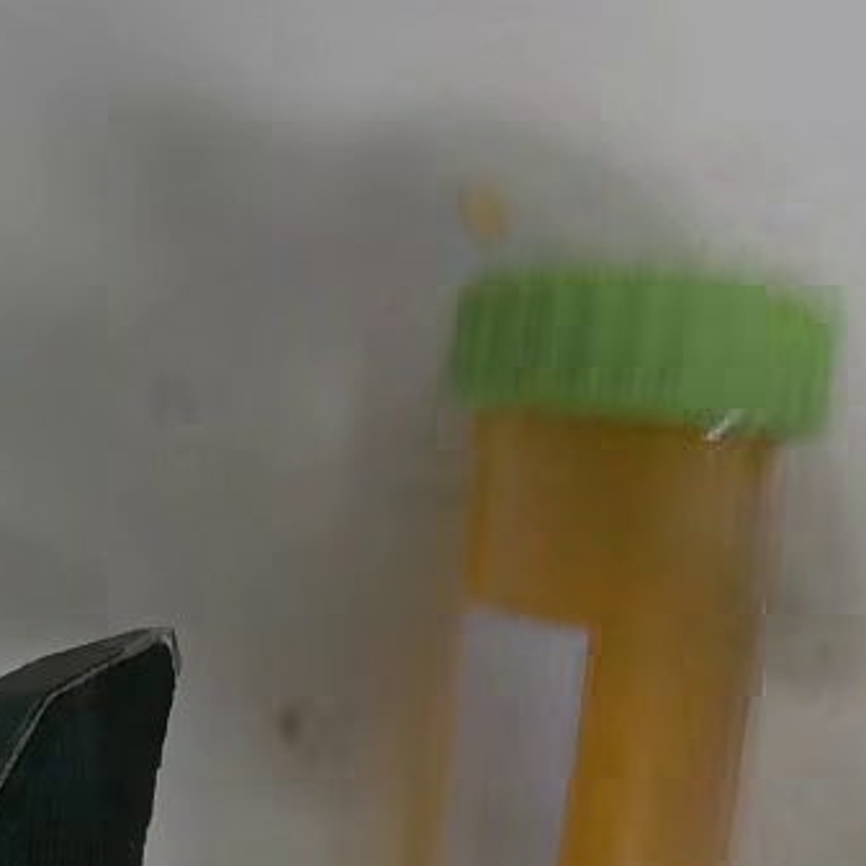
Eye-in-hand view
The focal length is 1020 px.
- estimated width of the green cap: 1.3 centimeters
- range to the green cap: 8.6 centimeters
